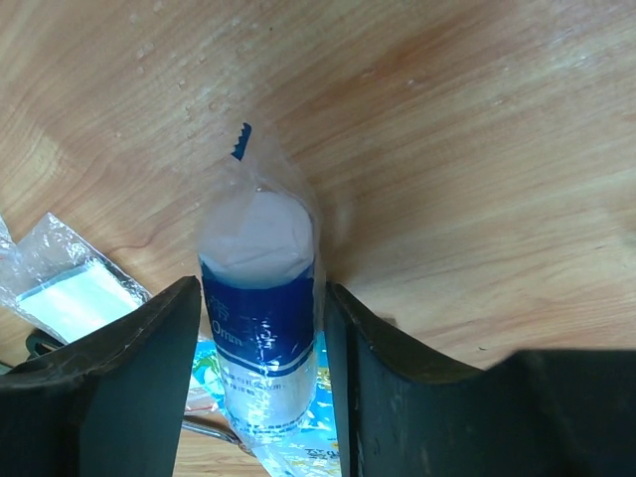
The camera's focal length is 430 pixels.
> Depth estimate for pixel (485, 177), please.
Pixel (485, 177) sits about 113 millimeters away.
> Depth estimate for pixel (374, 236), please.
Pixel (374, 236) sits about 133 millimeters away.
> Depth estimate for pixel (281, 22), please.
Pixel (281, 22) sits about 96 millimeters away.
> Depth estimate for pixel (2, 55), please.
Pixel (2, 55) sits about 114 millimeters away.
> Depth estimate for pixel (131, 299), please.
Pixel (131, 299) sits about 176 millimeters away.
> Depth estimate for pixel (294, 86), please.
Pixel (294, 86) sits about 105 millimeters away.
